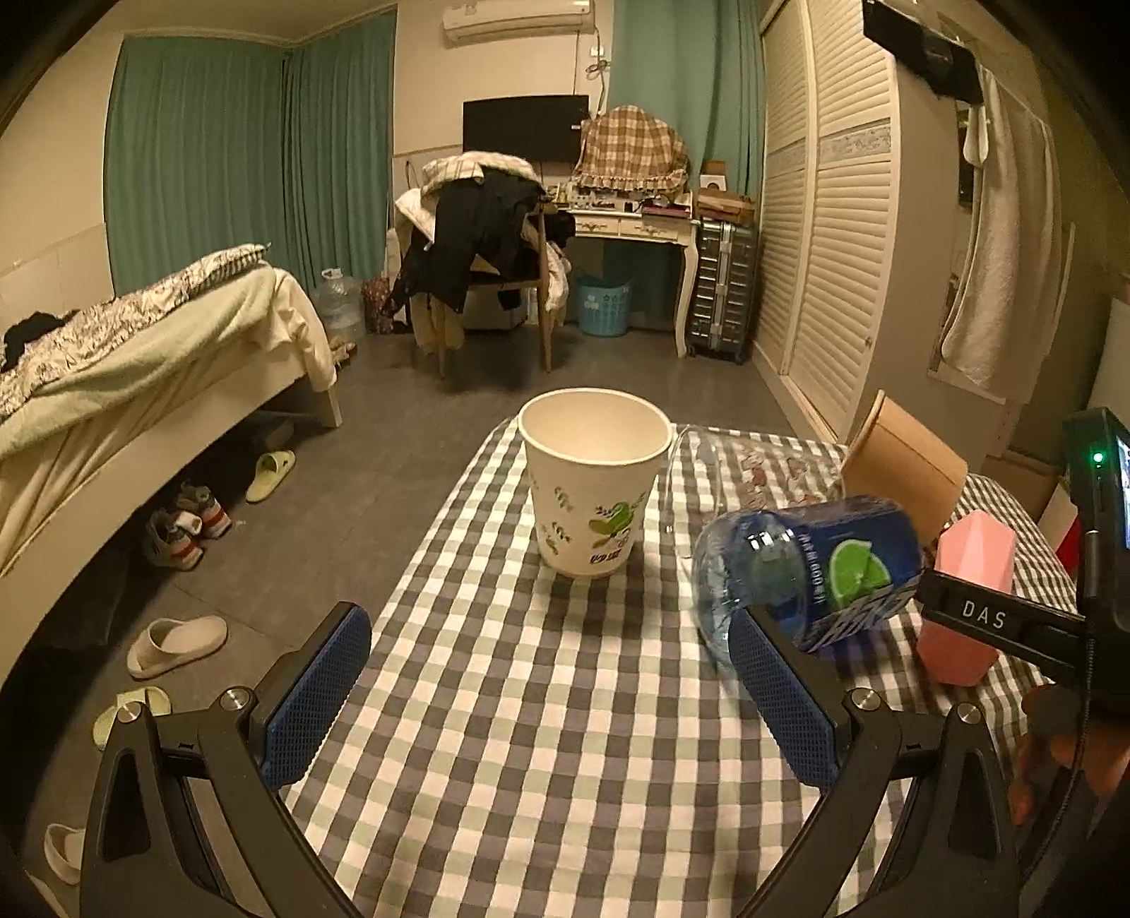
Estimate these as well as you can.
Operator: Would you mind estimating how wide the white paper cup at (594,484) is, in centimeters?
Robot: 5.9cm
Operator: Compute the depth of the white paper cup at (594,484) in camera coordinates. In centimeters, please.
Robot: Approximately 17.7cm.
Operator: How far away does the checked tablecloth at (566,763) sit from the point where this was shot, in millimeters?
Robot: Approximately 140mm.
